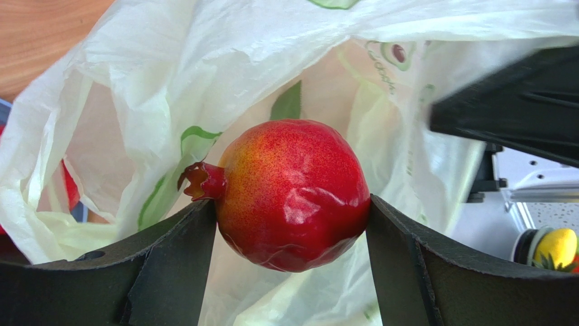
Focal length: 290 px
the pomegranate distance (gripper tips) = 44 mm
